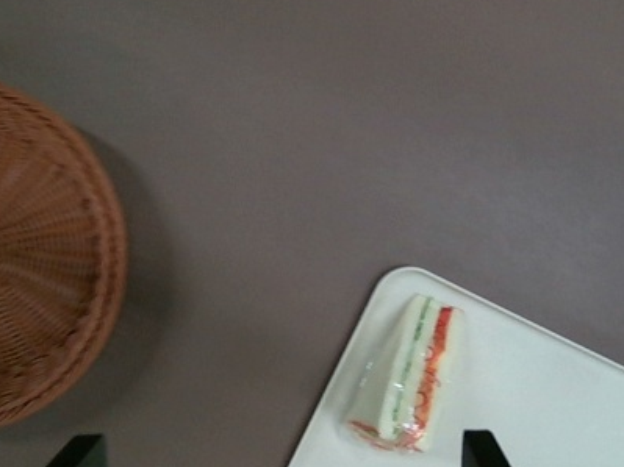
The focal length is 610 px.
> Give a pixel on the sandwich, and its distance along the optical axis in cm.
column 408, row 374, 52.5 cm
> Give the pixel coordinates of the cream tray.
column 599, row 428
